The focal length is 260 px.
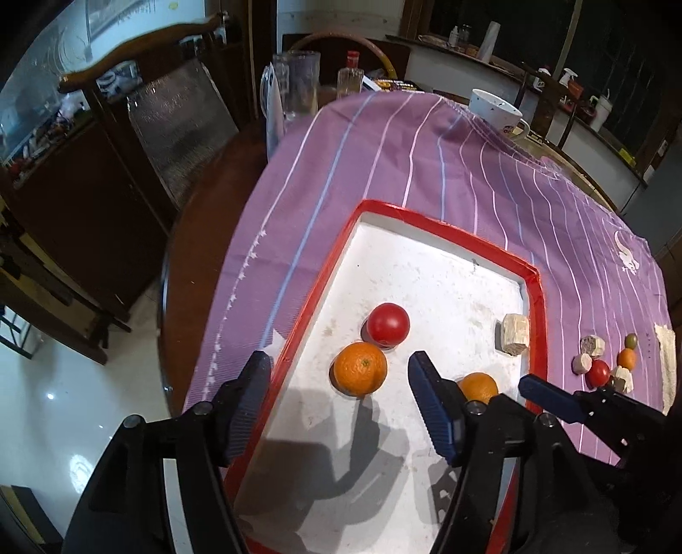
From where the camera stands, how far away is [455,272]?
236 mm

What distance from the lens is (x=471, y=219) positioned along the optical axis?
0.257 m

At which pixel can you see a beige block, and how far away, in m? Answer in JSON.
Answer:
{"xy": [515, 335], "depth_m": 0.183}

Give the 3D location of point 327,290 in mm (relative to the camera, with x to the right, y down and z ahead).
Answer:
(-10, 3, 209)

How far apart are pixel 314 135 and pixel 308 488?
327 millimetres

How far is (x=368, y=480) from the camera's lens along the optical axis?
14.5cm

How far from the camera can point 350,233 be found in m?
0.230

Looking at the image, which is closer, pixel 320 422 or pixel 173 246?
pixel 320 422

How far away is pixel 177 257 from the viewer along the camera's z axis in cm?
25.9

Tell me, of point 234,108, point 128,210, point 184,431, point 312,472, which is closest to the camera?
point 184,431

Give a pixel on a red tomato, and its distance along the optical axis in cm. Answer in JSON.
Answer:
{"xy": [388, 326], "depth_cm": 17.8}

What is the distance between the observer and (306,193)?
0.252m

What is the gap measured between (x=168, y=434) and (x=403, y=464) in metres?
0.156

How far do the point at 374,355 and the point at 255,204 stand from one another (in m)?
0.185

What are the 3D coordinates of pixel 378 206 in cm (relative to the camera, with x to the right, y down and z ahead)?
(3.6, -7.5, 23.4)

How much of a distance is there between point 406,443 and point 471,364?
0.084 meters

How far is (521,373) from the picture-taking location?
0.614 ft

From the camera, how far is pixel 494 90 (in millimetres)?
969

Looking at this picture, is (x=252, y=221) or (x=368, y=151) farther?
(x=368, y=151)
